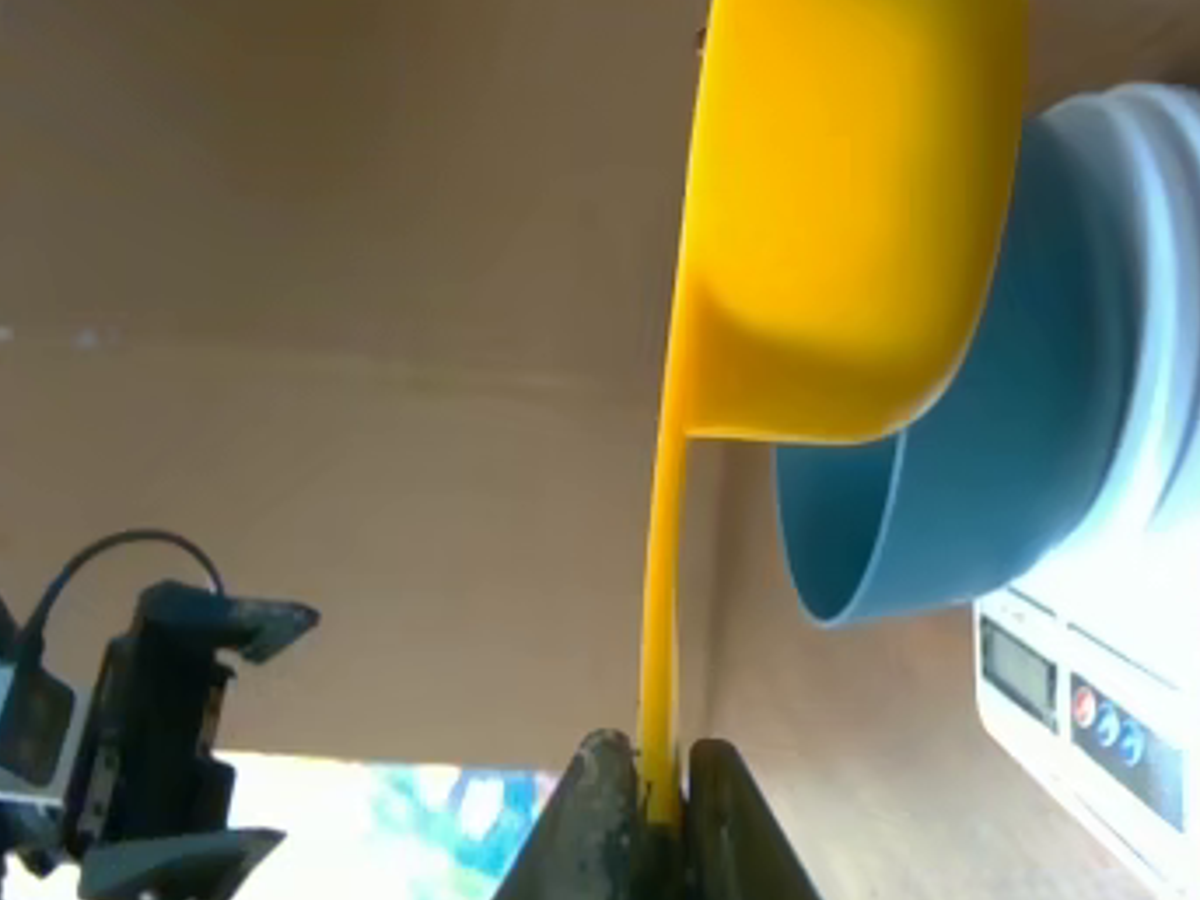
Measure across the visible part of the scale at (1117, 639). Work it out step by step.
Actual size ≈ 21.6 cm
Edges: (1104, 841), (1169, 91)
Size in pixels = √((1169 − 1104)² + (841 − 91)²) = 753 px
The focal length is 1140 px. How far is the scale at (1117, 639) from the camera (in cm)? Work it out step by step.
Distance from the camera = focal length × actual size / size in pixels = 1140 × 21.6 / 753 = 32.7 cm
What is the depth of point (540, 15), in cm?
112.0
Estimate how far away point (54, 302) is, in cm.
105.9
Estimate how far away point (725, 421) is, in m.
0.11
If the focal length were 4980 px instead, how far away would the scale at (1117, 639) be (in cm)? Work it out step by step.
Distance from the camera = focal length × actual size / size in pixels = 4980 × 21.6 / 753 = 142.9 cm
